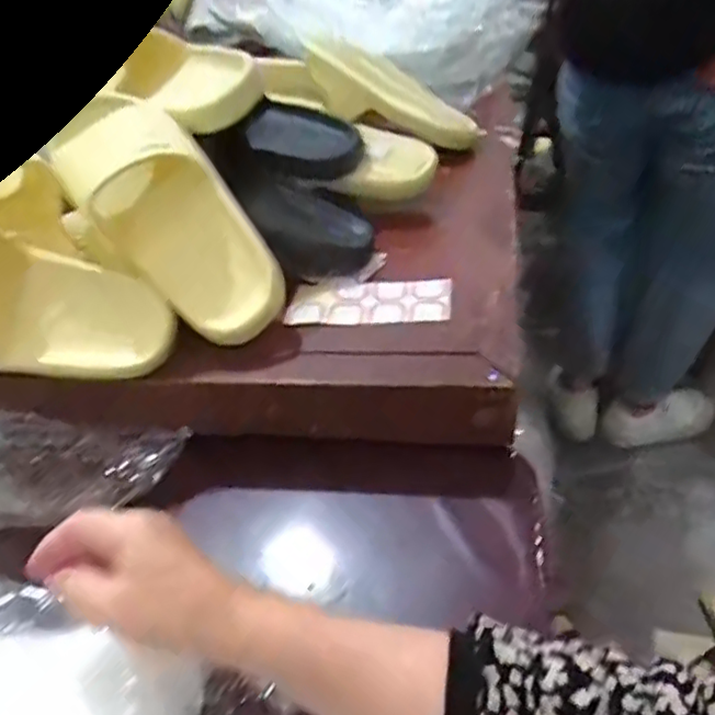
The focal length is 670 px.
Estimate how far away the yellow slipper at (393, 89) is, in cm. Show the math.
Edges: (305, 62), (483, 135)
Physical size parallel to the image plane ~ 23.6 cm
Size in the image = sqrt((483 - 305)**2 + (135 - 62)**2) = 192 px
Depth = focal length * physical size / size in the image = 670 * 23.6 / 192 = 82.4 cm
